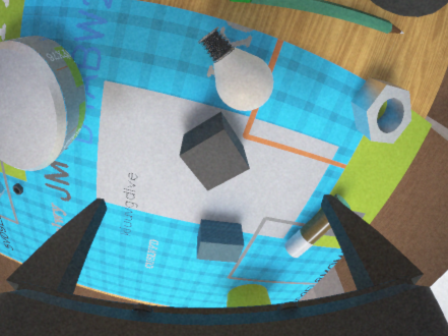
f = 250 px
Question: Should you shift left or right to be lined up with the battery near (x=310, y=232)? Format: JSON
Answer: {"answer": "right"}

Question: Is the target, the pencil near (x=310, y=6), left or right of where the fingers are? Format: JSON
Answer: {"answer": "right"}

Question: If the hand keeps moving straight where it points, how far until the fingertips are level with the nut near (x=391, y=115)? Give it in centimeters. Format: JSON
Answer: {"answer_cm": 5.3}

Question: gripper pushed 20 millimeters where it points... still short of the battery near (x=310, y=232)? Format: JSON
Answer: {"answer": true}

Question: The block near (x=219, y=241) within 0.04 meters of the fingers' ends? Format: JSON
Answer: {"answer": false}

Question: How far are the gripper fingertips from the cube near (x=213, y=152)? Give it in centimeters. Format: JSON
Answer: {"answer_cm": 3.3}

